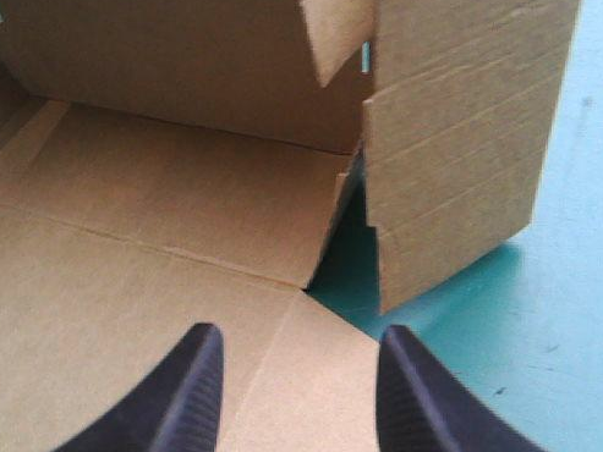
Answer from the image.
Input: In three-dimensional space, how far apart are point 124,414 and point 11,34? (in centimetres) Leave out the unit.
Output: 39.7
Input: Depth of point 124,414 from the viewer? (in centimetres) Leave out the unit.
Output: 8.4
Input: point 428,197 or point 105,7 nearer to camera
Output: point 428,197
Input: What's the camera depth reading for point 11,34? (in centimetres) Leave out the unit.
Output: 40.7
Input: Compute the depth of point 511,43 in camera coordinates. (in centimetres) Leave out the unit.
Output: 22.3
